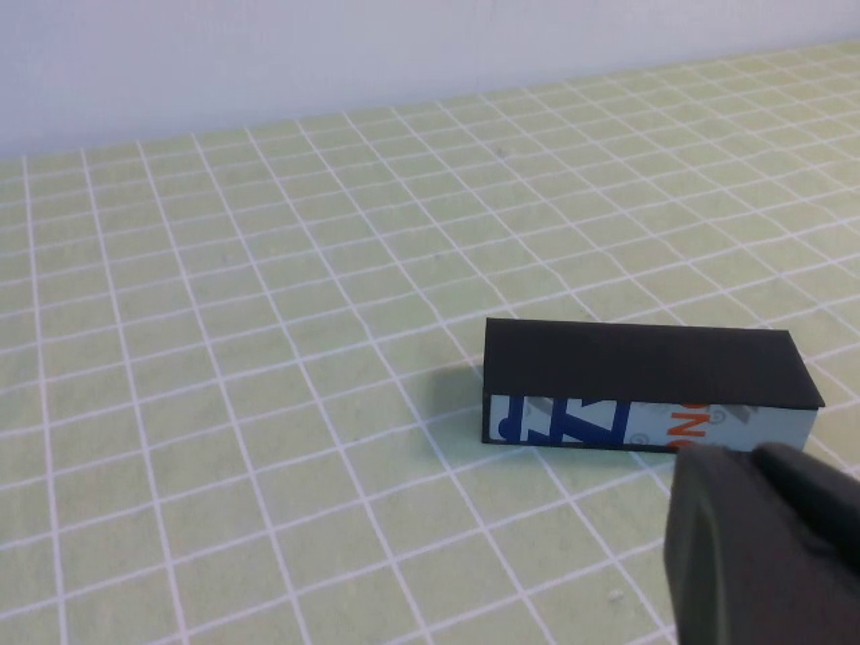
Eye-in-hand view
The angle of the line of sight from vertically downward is 53 deg.
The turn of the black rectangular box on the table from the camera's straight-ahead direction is 85 deg.
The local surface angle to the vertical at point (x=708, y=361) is 89 deg.
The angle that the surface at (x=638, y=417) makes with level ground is 86 deg.
